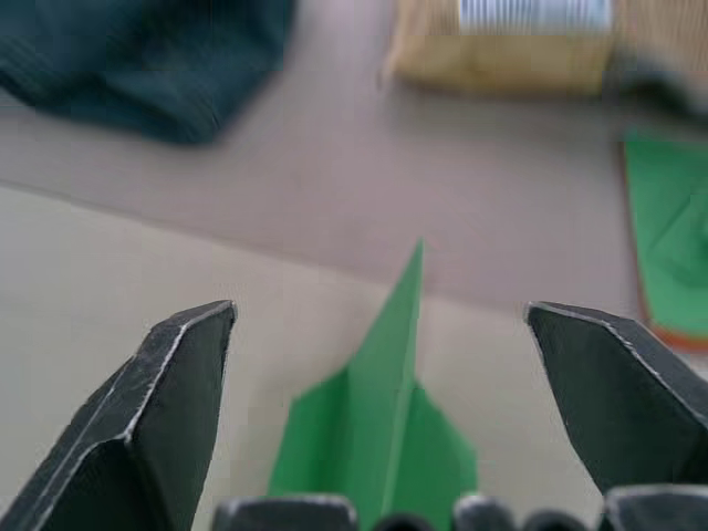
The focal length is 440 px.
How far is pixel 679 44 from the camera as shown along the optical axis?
0.262 meters

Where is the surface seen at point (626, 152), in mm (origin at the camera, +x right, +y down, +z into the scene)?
(172, -70, 270)

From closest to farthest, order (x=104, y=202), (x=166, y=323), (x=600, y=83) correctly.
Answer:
(x=166, y=323) < (x=104, y=202) < (x=600, y=83)

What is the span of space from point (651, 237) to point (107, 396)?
26.4 centimetres

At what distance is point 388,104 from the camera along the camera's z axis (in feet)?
0.905

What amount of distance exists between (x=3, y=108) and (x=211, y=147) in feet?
0.404

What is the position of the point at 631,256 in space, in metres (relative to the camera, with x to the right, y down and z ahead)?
(0.150, -0.003, 0.231)

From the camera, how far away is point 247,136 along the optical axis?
0.254 m

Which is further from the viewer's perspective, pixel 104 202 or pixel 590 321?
pixel 104 202

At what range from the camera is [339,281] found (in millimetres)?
203

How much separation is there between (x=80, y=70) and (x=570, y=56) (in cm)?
29.8

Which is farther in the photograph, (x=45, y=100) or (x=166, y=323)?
(x=45, y=100)

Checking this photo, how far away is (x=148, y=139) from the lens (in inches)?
9.60

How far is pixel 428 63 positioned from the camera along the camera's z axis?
0.916 feet

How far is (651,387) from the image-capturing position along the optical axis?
63mm

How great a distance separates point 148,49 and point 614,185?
0.958 ft

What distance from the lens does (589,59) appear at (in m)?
0.272

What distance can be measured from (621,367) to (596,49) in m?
0.271

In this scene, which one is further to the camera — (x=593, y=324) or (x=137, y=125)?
(x=137, y=125)

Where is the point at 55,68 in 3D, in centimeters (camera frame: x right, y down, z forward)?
(-17.2, -11.2, 24.6)

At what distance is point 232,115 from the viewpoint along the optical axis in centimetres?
25.8

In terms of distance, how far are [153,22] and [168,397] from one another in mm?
272

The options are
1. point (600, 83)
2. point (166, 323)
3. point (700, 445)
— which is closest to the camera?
point (700, 445)
